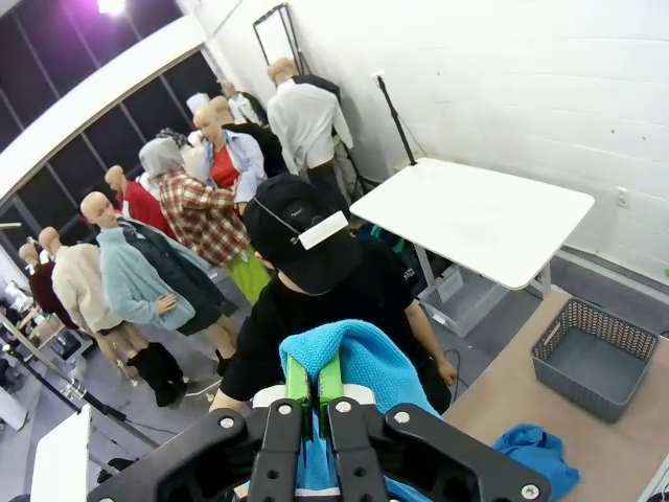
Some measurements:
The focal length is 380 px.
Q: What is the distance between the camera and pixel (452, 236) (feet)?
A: 5.0
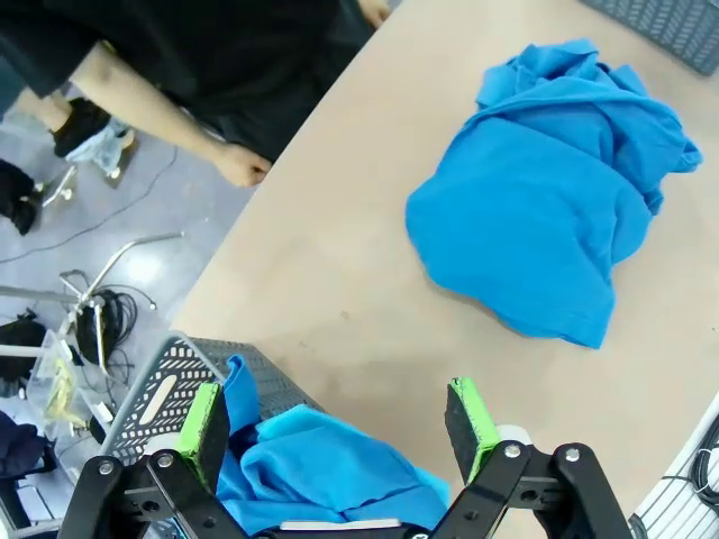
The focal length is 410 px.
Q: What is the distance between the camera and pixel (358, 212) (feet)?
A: 1.5
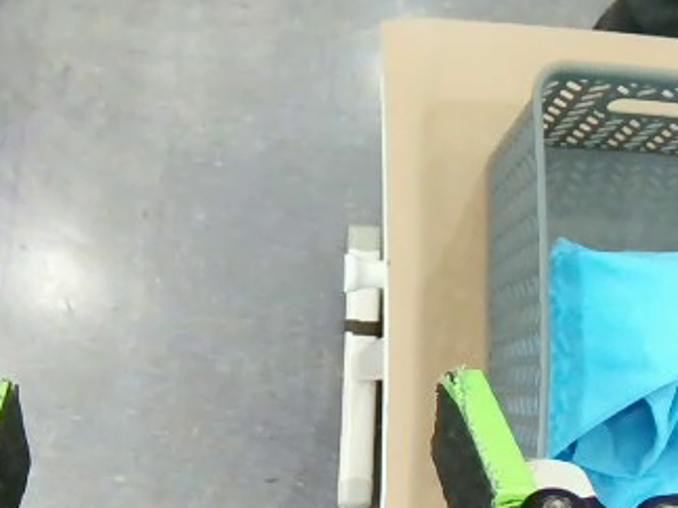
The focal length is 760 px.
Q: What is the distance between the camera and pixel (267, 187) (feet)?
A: 4.6
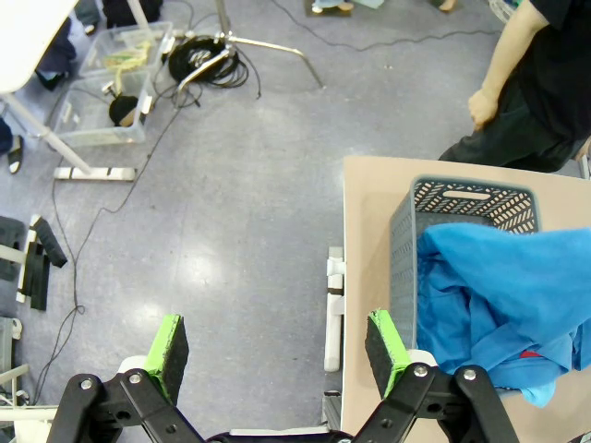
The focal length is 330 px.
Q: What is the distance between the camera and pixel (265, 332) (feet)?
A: 4.3
